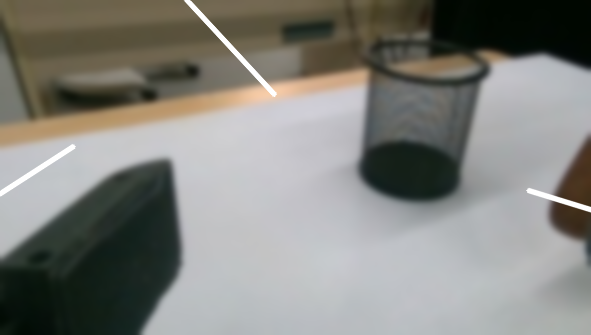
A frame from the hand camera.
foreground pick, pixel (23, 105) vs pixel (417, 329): pixel (417, 329)
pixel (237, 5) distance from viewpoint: 147 cm
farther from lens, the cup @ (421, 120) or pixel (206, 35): pixel (206, 35)
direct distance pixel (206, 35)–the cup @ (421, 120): 131 cm
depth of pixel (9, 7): 121 cm
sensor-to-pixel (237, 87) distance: 211 cm
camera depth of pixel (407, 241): 29 cm
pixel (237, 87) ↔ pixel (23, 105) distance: 95 cm
